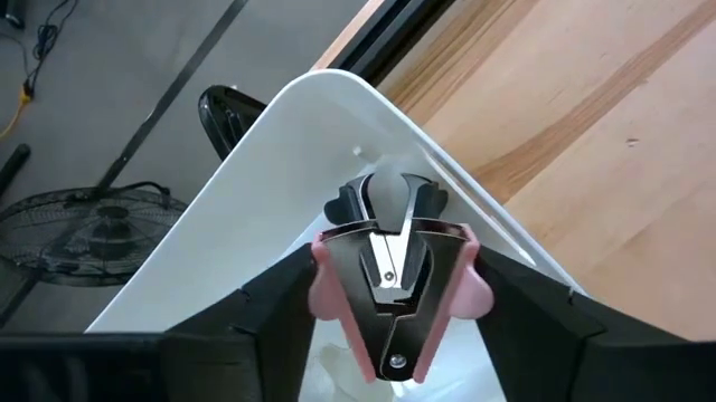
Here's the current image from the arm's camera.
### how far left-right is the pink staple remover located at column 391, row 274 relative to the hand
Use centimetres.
left: 0.2 cm

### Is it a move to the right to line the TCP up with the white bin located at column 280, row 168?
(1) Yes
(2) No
(2) No

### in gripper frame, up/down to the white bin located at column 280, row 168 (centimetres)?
up: 1.8 cm

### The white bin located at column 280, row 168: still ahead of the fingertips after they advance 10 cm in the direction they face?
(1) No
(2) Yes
(1) No

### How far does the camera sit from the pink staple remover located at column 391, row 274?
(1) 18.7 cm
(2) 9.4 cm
(2) 9.4 cm

